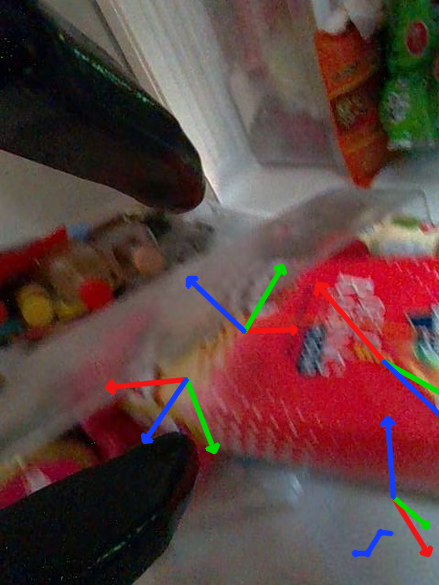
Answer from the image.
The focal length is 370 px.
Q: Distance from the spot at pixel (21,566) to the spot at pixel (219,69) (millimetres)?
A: Roughly 717 millimeters
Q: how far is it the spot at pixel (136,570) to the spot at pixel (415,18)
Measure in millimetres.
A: Roughly 517 millimeters
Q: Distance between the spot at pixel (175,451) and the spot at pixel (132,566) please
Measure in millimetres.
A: Roughly 29 millimeters
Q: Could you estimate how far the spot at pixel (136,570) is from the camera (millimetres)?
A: Roughly 67 millimeters
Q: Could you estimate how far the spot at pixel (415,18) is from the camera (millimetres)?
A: Roughly 389 millimeters
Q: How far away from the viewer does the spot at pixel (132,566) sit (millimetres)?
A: Roughly 66 millimeters
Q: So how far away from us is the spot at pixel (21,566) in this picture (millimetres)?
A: Roughly 65 millimeters
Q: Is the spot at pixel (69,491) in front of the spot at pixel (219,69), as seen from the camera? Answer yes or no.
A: Yes
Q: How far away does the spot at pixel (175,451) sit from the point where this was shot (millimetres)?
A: Roughly 93 millimeters
